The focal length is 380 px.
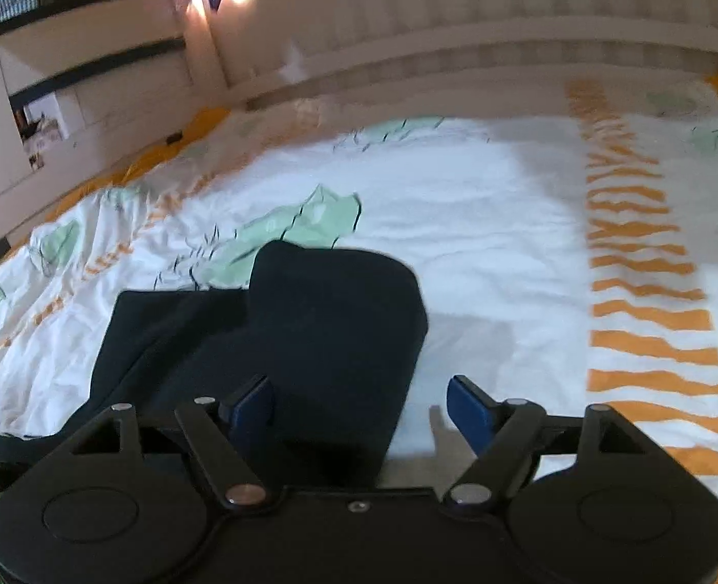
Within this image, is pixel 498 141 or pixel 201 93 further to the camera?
pixel 201 93

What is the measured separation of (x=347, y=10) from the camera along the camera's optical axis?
0.949 m

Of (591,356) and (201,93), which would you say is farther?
(201,93)

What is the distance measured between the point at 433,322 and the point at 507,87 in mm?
805

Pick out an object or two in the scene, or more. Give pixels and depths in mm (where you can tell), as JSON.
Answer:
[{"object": "dark garment", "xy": [325, 328]}, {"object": "bed", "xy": [500, 246], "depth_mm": 310}]

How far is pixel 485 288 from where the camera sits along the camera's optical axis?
27.2 cm

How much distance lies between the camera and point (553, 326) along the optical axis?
0.219 metres

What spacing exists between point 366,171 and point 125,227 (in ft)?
1.819

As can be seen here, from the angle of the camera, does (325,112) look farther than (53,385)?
Yes

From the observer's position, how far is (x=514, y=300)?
0.252m

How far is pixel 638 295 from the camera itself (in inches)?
8.38

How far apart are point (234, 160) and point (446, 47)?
663mm

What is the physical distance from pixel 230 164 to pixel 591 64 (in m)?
0.989

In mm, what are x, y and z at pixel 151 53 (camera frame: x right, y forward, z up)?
(-736, 1010, 848)

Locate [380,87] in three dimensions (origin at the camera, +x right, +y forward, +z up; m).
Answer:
(0.064, 1.050, 0.623)

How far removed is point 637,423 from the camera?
144mm

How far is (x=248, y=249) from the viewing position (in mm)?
461

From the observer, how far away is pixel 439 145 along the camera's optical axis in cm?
57.7
